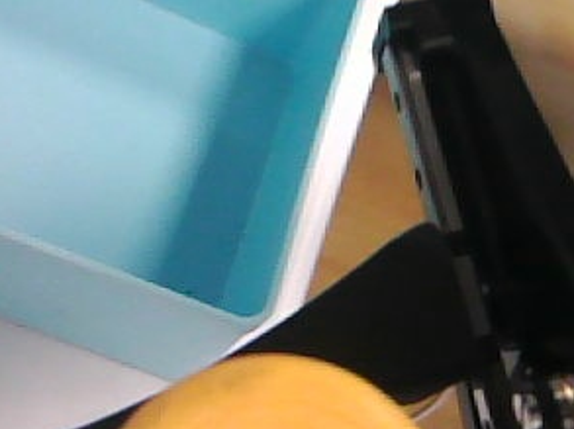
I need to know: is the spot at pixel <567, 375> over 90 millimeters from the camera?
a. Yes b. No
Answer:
a. Yes
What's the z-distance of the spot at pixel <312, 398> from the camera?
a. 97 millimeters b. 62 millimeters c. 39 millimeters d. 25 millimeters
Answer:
a. 97 millimeters
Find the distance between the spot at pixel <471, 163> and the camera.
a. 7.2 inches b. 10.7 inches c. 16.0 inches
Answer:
a. 7.2 inches
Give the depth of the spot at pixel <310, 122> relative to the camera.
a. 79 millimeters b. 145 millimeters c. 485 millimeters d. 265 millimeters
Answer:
c. 485 millimeters
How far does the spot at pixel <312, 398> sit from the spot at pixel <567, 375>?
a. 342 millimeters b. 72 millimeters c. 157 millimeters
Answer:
b. 72 millimeters
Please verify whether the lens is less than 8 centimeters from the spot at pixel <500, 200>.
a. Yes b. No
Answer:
b. No
